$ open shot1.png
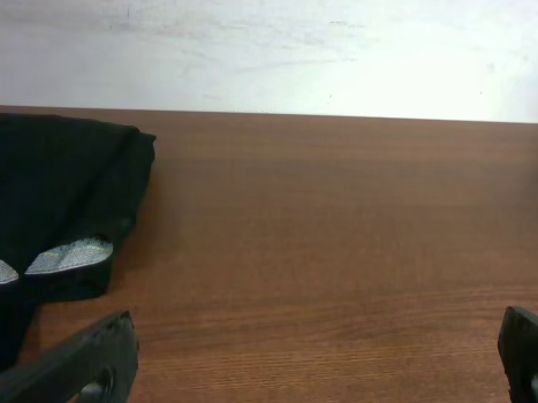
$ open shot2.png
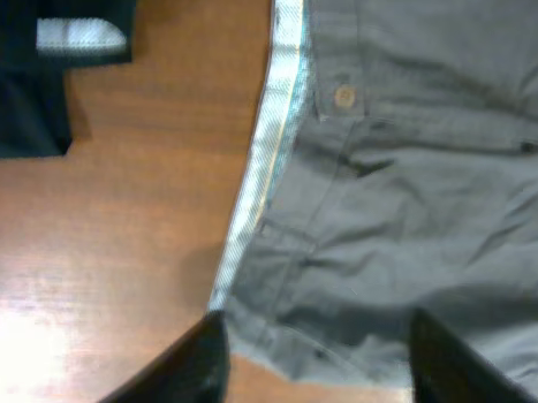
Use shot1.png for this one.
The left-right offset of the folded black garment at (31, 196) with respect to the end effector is 226 millimeters left.
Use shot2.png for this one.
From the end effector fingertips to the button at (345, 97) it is 213 millimeters.
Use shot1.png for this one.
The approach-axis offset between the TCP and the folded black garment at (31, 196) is 189 millimeters.
